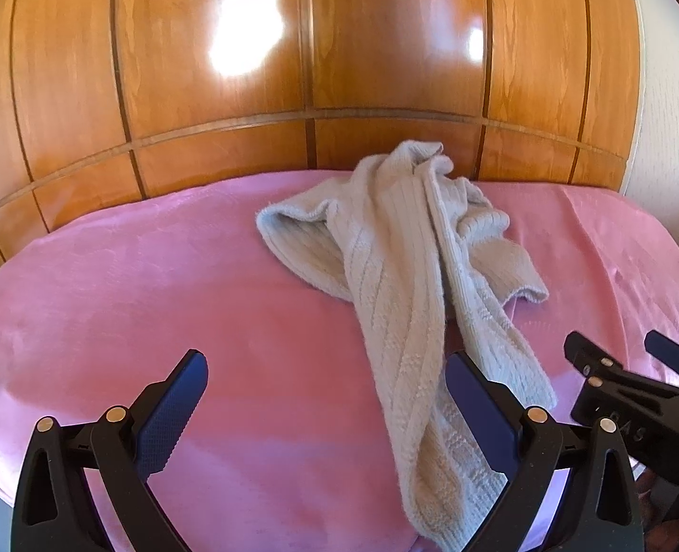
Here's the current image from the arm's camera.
Q1. Estimate the distance from the camera to pixel <99, 154>.
[A] 16.4 cm
[B] 26.0 cm
[C] 10.4 cm
[D] 41.2 cm
A1. D

Q2. I'd like the distance from the camera to pixel <83, 270>.
[A] 30.6 cm
[B] 18.7 cm
A2. A

Q3. Depth to pixel <477, 471>, please.
[A] 14.2 cm
[B] 58.1 cm
[C] 28.7 cm
A3. A

Q4. Say how far pixel <99, 154> is from pixel <223, 470>.
[A] 122.3 cm
[B] 16.5 cm
[C] 32.2 cm
[D] 62.8 cm
A4. D

Q5. In terms of depth, which comes first from the camera: pixel <456, 371> or pixel <223, 470>?
[A] pixel <223, 470>
[B] pixel <456, 371>
A5. B

